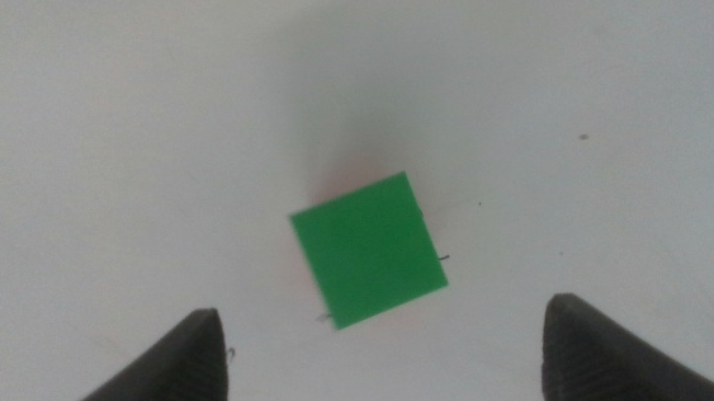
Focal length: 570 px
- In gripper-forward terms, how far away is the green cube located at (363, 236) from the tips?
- Estimated 8.8 centimeters.
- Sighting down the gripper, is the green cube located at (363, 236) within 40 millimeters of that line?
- yep
